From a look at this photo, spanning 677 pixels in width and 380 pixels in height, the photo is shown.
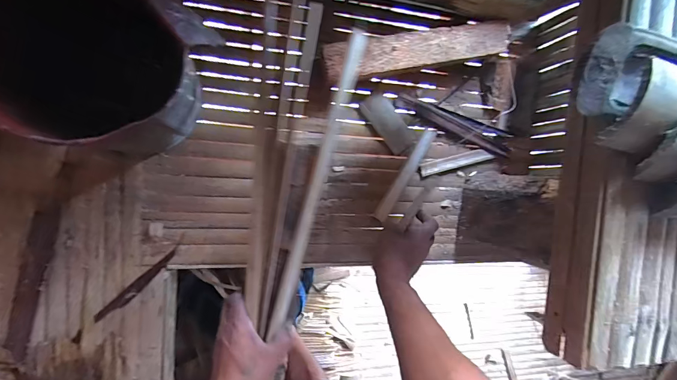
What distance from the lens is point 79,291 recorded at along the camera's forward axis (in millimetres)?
494

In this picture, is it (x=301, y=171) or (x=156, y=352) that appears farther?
(x=156, y=352)

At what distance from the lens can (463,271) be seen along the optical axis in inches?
51.10

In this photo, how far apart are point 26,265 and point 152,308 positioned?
0.166m

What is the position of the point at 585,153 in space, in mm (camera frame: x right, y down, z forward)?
(239, -36, 348)

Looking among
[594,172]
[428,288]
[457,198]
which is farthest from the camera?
[428,288]

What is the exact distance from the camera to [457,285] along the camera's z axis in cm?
130.4

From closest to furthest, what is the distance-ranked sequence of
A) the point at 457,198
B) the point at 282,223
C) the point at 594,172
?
the point at 594,172 < the point at 282,223 < the point at 457,198

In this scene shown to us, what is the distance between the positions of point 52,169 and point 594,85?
613 mm

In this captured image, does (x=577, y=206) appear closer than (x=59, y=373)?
Yes

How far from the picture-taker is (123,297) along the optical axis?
0.506 meters

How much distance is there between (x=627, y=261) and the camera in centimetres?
33.3

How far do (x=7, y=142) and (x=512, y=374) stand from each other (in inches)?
59.12

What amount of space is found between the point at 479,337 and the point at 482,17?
1045mm

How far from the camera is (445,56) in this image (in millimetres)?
562

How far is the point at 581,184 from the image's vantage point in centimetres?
34.8

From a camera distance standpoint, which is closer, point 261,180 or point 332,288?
point 261,180

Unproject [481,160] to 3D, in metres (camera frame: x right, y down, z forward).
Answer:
(0.249, -0.052, 0.630)

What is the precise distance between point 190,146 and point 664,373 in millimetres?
1988

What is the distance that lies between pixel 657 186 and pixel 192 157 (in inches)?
21.06

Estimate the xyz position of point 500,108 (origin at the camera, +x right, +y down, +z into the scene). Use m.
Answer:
(0.280, -0.141, 0.624)

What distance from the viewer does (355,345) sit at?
108.8 centimetres

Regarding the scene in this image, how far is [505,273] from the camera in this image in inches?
47.84
